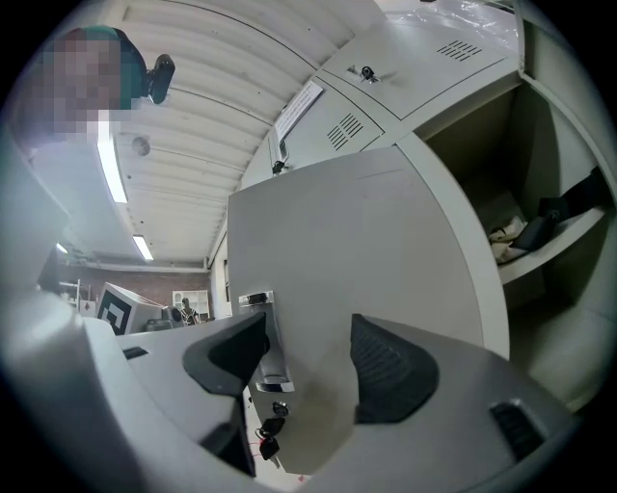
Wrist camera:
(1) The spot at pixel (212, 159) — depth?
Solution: 146.9 centimetres
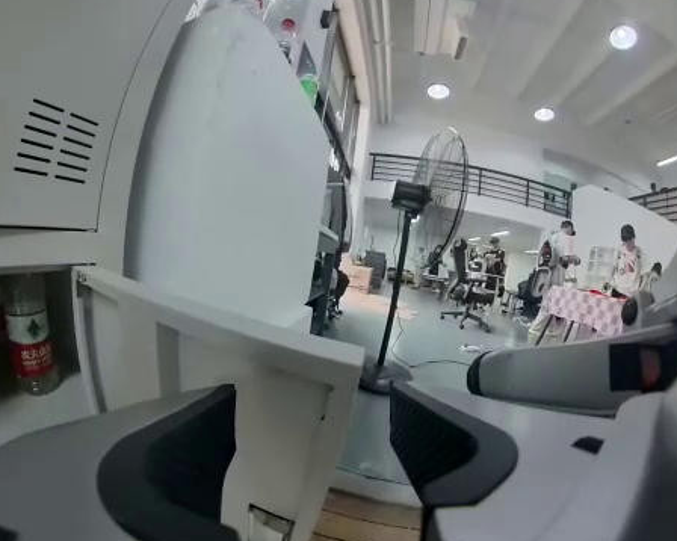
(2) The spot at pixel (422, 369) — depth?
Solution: 156.7 centimetres
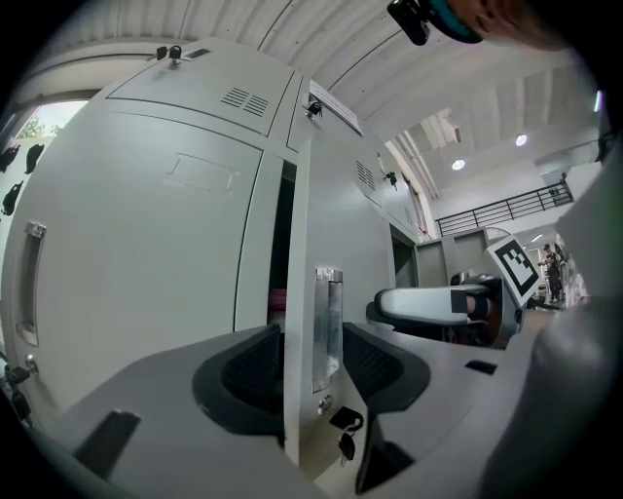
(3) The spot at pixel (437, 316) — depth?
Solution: 8.4 centimetres
